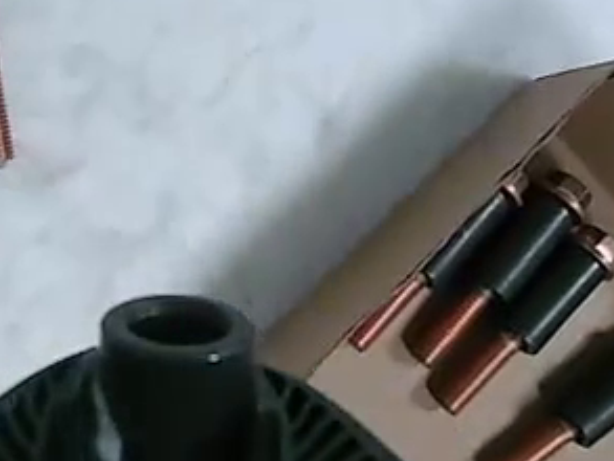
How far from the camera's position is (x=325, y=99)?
29.7 cm

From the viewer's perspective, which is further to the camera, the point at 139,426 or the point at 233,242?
the point at 233,242

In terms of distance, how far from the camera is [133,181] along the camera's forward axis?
27.7 centimetres

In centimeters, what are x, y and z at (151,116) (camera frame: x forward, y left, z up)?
(27.9, 4.6, 3.4)

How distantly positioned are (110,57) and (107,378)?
175mm

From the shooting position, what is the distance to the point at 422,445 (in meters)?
0.309

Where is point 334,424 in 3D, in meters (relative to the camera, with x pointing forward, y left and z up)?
(0.117, -0.003, -0.024)

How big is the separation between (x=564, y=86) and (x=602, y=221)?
0.062 m

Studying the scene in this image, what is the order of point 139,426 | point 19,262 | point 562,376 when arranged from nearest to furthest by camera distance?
point 139,426, point 19,262, point 562,376

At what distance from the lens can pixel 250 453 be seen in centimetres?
12.5

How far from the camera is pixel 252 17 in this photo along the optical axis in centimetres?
28.9

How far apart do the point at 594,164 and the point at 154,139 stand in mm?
144

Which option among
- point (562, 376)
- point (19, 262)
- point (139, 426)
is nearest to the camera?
point (139, 426)

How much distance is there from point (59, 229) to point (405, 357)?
117 mm

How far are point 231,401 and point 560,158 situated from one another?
0.227m

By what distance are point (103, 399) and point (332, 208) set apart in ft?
0.609

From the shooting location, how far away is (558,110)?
0.274m

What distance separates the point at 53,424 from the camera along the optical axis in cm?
11.3

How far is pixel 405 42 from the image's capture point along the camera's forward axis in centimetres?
30.6

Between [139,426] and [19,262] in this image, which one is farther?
[19,262]

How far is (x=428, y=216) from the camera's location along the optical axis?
0.917 feet

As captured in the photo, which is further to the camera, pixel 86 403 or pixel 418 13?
pixel 418 13

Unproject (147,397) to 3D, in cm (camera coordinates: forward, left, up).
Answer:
(11.4, 1.9, -2.0)
